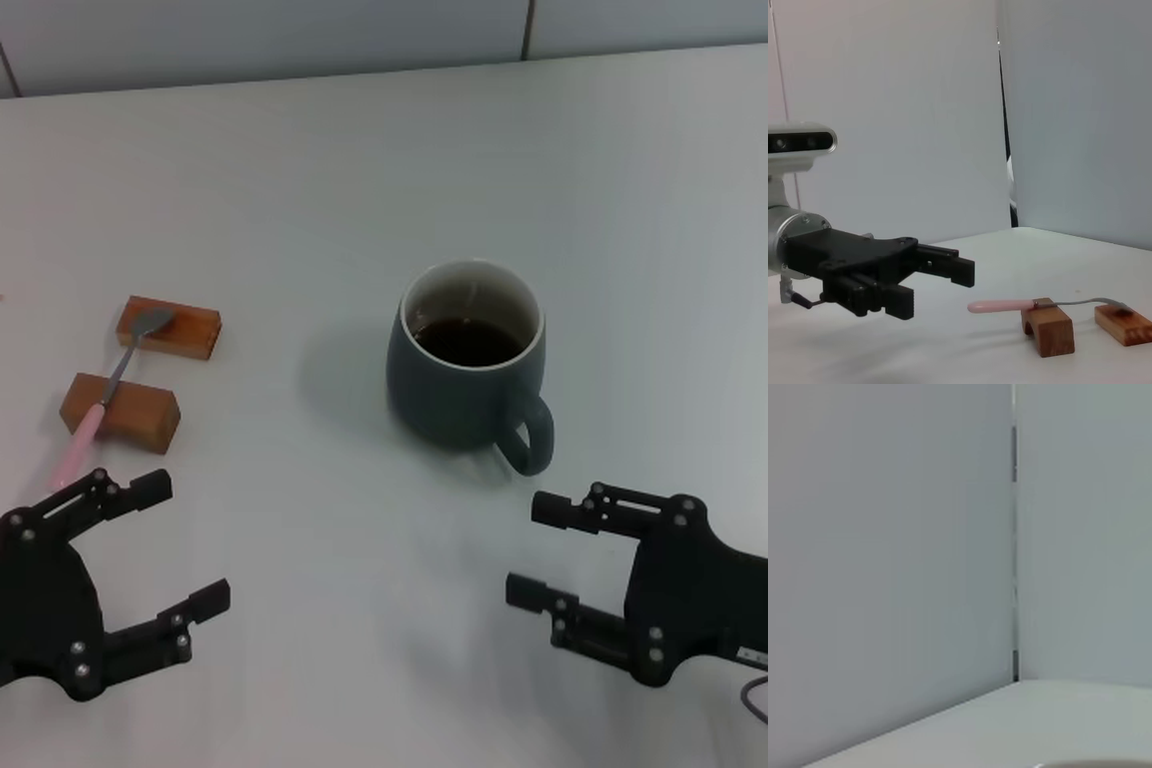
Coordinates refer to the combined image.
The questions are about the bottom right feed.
> How far does the camera sit from the spot at pixel (813, 698), in m?
0.748
> What's the straight distance from the spot at pixel (1061, 447) over to the spot at pixel (1080, 725), in m?
0.236
> quick q: the spot at pixel (790, 655) farther from cam than the spot at pixel (1061, 447)?
No
> What's the distance to the spot at pixel (906, 590) from the camera position, in m?
0.825
> From the camera, how far is the spot at pixel (964, 527), in m?
0.886
